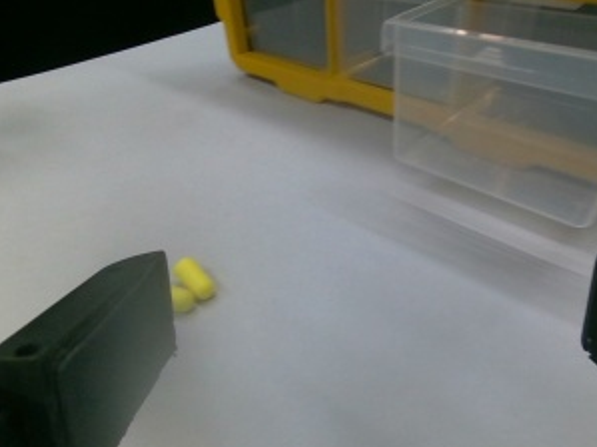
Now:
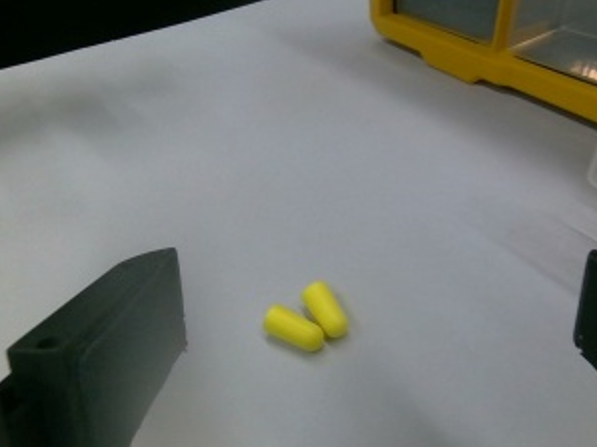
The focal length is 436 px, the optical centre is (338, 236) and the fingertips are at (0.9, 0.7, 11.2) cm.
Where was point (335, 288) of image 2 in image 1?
[204, 264]
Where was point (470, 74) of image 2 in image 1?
[316, 96]
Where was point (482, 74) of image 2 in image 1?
[325, 94]
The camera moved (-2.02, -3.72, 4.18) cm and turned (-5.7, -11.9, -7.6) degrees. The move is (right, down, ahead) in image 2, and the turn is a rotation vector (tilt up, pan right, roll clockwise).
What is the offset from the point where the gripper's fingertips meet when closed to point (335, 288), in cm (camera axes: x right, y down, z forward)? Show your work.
In image 1: (204, 264)
Lens distortion: small
Corrected for the turn = (204, 264) rotated by (5.7, 11.9, 7.6) degrees = (299, 209)
Parallax in y = 209 - 288 = -79 px
Pixels from centre = 209 - 236 = -27 px
Depth = (focal length * move down - pixels from centre * move ahead) / parallax = (436 * (-3.72) - (-27) * 4.18) / (-79) = (-1621.92 - (-112.86)) / (-79) = -1509.06 / (-79) = 19.1 cm
Right of the camera = (x - centre x) * depth / focal length = (335 - 338) * 19.1 / 436 = -0.1 cm
Down from the camera = (y - centre y) * depth / focal length = (288 - 236) * 19.1 / 436 = 2.3 cm
Offset = (right, down, depth) - fingertips = (-0.1, 2.3, 19.1) - (0.9, 0.7, 11.2) = (-1.0, 1.6, 7.9) cm
Between the fingers? no
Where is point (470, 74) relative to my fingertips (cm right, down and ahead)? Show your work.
In image 1: (316, 96)
Lens distortion: small
Corrected for the turn = (316, 96) rotated by (5.7, 11.9, 7.6) degrees = (431, 48)
Parallax in x = 431 - 470 = -39 px
Pixels from centre = 431 - 338 = 93 px
Depth = (focal length * move right - pixels from centre * move ahead) / parallax = (436 * (-2.02) - 93 * 4.18) / (-39) = (-880.72 - 388.74) / (-39) = -1269.46 / (-39) = 32.6 cm
Right of the camera = (x - centre x) * depth / focal length = (470 - 338) * 32.6 / 436 = 9.9 cm
Down from the camera = (y - centre y) * depth / focal length = (74 - 236) * 32.6 / 436 = -12.1 cm
Offset = (right, down, depth) - fingertips = (9.9, -12.1, 32.6) - (0.9, 0.7, 11.2) = (9.0, -12.8, 21.4) cm
Between the fingers? no
